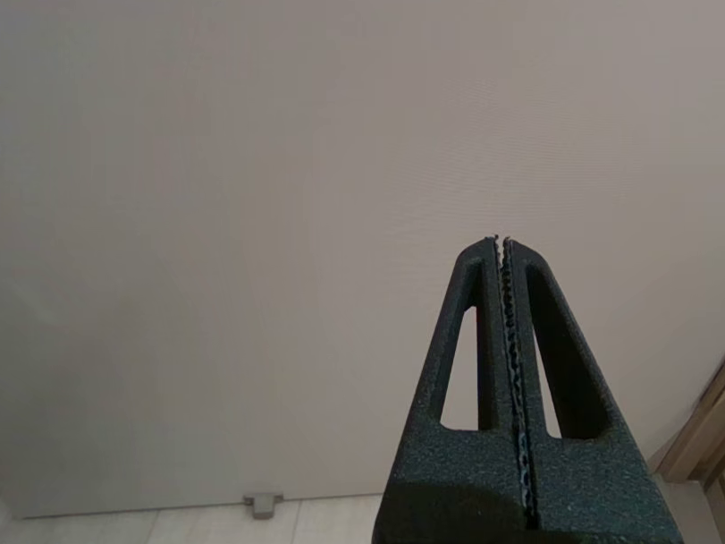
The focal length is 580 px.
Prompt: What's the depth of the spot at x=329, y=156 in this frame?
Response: 480 mm

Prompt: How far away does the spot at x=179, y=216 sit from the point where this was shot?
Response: 510 mm

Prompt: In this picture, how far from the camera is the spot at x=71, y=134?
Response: 460 mm

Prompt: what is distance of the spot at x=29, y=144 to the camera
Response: 462 mm

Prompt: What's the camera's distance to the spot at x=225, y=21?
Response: 415 mm

